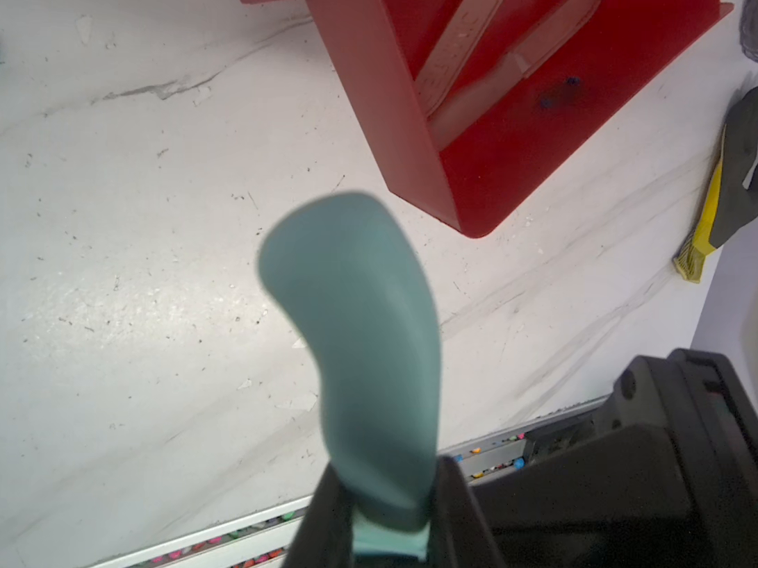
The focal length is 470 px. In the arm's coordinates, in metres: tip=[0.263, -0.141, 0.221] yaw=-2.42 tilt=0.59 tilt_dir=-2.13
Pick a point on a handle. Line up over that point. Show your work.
Handle: pixel (353, 329)
Spot straight below the gripper: (397, 483)
Error right in the image ≈ -0.012 m
Error up in the image ≈ 0.040 m
Image right, in the arm's axes = (cos(yaw), sin(yaw)) = (cos(-2.42), sin(-2.42)) = (-0.751, -0.661)
Image up, in the arm's axes = (-sin(yaw), cos(yaw)) = (0.661, -0.751)
Move = error right * image right + error up * image up = -0.012 * (-0.751, -0.661) + 0.040 * (0.661, -0.751) = (0.035, -0.022) m
Goal = tip + move = (0.263, -0.141) + (0.035, -0.022) = (0.298, -0.163) m
Distance to move = sqrt(0.035^2 + (-0.022)^2) = 0.041 m
Lined up before moving (within 0.02 m)? 0.041 >= 0.02, so no
